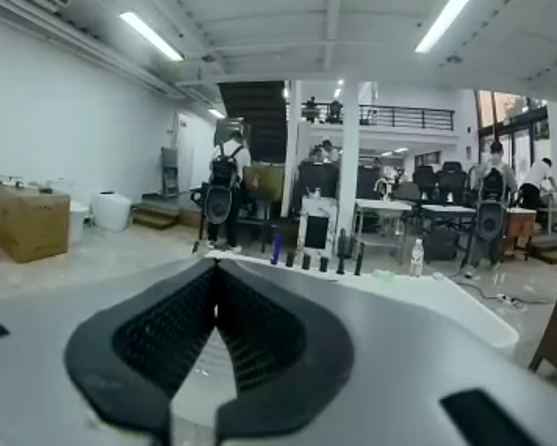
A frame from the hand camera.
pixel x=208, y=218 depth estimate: 2.81 meters
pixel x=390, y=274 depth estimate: 1.42 meters
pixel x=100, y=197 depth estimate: 2.76 meters
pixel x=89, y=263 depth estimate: 1.93 meters
